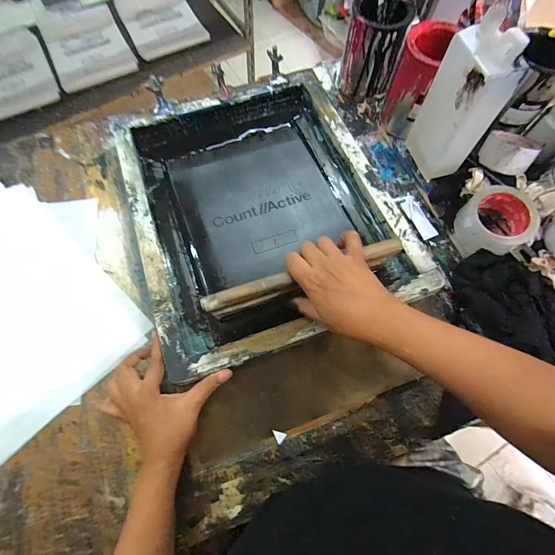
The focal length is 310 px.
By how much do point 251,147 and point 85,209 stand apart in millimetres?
328

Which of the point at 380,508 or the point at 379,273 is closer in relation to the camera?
the point at 380,508

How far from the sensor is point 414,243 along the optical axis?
18.55 inches

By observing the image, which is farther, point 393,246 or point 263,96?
point 263,96

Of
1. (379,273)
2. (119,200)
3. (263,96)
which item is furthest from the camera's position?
(263,96)

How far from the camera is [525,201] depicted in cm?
48.0

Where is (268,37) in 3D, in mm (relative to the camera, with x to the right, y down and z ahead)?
(-60, -1587, 2038)

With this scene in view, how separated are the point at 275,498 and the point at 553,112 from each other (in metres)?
0.721

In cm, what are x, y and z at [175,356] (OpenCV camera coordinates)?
(-13.6, 10.6, 41.1)

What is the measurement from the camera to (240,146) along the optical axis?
0.601 meters

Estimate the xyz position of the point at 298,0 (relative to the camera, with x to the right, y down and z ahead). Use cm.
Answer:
(14.6, -194.2, 215.5)

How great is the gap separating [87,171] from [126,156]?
0.108m

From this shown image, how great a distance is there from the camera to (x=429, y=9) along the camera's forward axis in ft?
5.530

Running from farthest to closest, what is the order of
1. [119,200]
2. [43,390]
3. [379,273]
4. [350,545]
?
[43,390]
[119,200]
[379,273]
[350,545]

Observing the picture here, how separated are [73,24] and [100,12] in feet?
0.397

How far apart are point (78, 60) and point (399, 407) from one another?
163.1cm

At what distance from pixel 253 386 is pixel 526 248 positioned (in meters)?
0.532

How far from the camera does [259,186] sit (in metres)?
0.557

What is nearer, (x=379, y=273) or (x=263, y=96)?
(x=379, y=273)

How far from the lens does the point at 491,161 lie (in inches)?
20.30

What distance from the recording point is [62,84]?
1.176 meters

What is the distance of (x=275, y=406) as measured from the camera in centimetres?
59.1

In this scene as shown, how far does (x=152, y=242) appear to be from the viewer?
48.2cm
